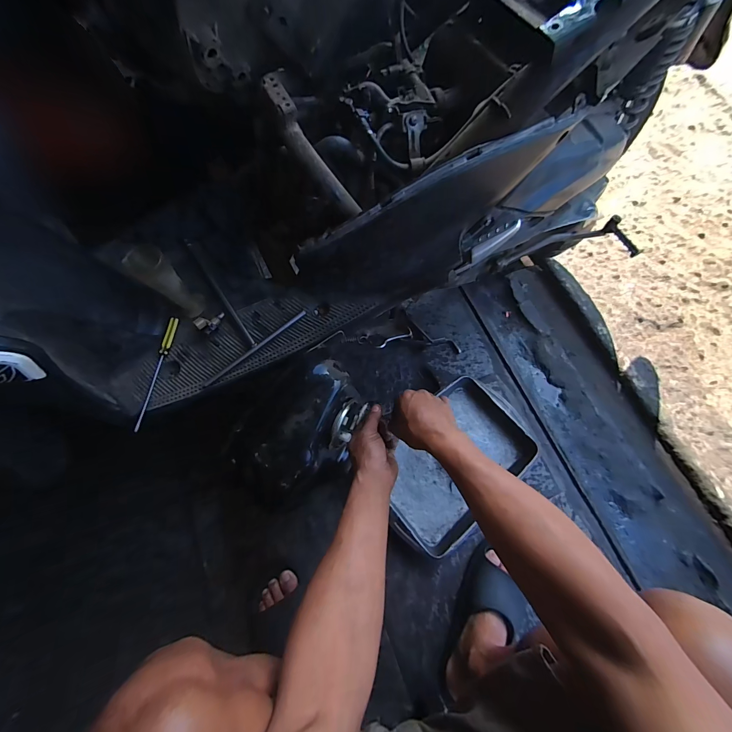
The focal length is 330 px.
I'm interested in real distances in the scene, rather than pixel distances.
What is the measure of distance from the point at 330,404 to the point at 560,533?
31.9cm

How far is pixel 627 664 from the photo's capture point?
24.8 centimetres

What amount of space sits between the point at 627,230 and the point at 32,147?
1.546 m

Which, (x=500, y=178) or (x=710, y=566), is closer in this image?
(x=500, y=178)

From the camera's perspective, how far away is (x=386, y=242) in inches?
17.82

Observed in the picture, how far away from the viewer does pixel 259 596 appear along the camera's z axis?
23.96 inches

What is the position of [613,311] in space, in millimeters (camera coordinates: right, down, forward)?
(711, -156, 951)

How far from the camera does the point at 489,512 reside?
13.95 inches

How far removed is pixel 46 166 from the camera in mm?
626

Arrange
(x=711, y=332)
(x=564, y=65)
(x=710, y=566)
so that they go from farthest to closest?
(x=711, y=332) → (x=710, y=566) → (x=564, y=65)

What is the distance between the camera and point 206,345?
55.0 centimetres

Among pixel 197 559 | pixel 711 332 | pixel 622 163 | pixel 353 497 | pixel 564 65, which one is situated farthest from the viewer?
pixel 622 163

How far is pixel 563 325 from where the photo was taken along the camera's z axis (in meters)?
0.939

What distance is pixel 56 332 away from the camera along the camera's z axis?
0.425m

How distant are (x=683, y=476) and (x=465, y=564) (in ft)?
1.990

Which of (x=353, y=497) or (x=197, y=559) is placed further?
(x=197, y=559)

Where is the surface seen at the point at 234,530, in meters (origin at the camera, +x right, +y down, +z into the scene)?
(-0.273, 0.343, 0.689)

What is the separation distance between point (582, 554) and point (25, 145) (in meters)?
1.031

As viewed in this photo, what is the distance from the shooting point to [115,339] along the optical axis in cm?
50.3

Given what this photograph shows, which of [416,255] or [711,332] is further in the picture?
[711,332]

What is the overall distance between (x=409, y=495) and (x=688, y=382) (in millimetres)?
822

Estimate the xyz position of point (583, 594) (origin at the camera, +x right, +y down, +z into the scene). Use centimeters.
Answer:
(18.3, 19.3, 27.9)

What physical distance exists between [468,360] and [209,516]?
68.4 centimetres
